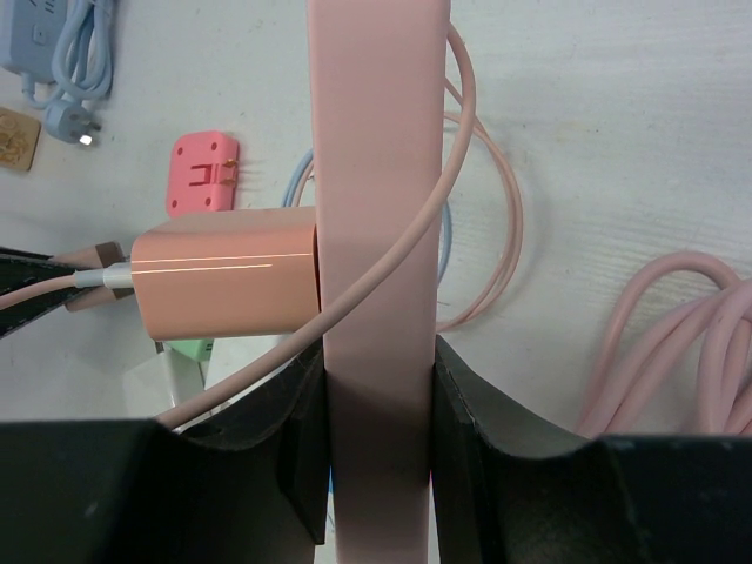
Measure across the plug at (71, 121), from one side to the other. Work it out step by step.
Physical span ≈ 3.6 cm
Opposite edges: (62, 140), (80, 105)
Apparent span = √((80 - 62)² + (140 - 105)²) = 39 px
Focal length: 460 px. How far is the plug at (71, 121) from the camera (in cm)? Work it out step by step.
Depth = focal length · physical span / apparent span = 460 · 3.6 / 39 = 42.5 cm
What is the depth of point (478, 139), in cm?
25.0
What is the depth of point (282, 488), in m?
0.078
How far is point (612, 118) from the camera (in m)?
0.219
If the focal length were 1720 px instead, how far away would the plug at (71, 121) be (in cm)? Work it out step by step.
Depth = focal length · physical span / apparent span = 1720 · 3.6 / 39 = 158.8 cm
